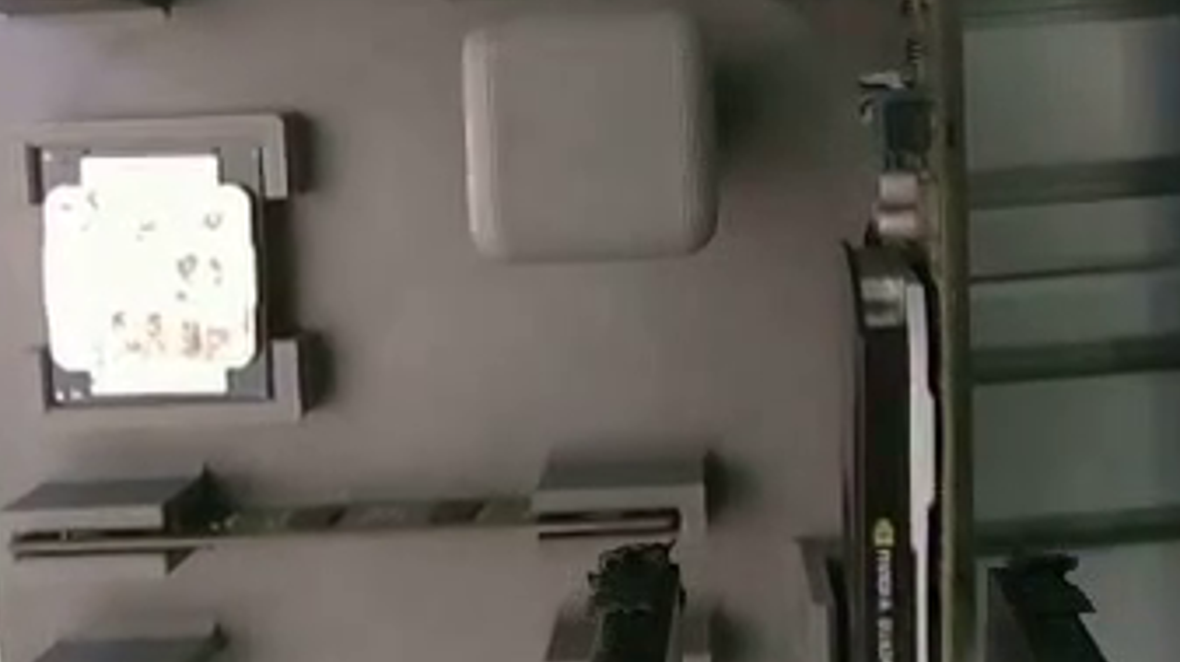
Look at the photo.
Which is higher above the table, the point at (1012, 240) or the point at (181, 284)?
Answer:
the point at (181, 284)
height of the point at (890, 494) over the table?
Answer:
about 8.1 cm
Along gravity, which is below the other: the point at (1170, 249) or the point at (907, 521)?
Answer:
the point at (1170, 249)
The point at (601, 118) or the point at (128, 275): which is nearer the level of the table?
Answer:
the point at (128, 275)
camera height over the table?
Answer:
about 30.5 cm
